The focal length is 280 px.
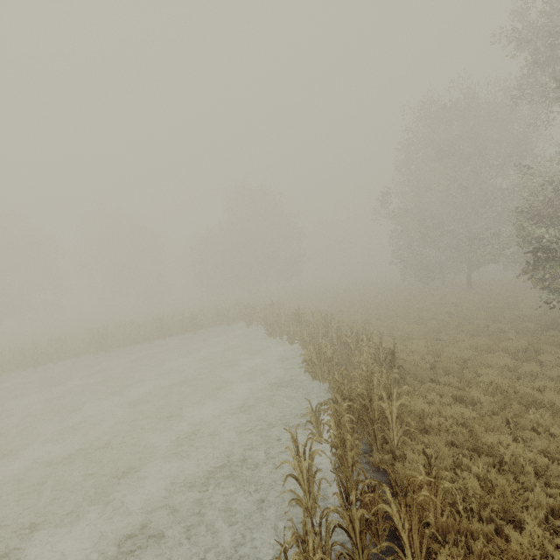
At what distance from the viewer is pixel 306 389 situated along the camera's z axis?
1153 centimetres

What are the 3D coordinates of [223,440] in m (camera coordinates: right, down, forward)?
(-1.84, 5.23, 9.12)

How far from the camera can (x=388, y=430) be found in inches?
276

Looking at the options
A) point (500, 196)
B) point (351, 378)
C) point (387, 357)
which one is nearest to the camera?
point (387, 357)

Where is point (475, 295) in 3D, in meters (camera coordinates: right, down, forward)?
(16.46, 1.29, 23.56)

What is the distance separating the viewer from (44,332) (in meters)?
32.1

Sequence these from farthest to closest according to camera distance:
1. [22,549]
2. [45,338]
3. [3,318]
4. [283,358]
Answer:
1. [3,318]
2. [45,338]
3. [283,358]
4. [22,549]

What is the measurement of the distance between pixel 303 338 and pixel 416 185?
20991 millimetres

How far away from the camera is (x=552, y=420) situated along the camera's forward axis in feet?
22.7

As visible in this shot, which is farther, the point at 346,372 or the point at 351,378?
the point at 351,378

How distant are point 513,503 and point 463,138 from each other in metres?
26.6

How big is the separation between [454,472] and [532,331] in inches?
425

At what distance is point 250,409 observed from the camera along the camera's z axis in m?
10.9

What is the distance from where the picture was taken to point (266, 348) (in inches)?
715

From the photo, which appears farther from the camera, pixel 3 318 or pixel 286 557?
pixel 3 318

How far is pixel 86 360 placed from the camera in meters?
19.9

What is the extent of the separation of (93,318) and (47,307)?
7767 millimetres

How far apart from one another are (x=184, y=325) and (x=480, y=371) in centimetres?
2070

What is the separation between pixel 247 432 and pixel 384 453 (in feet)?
14.7
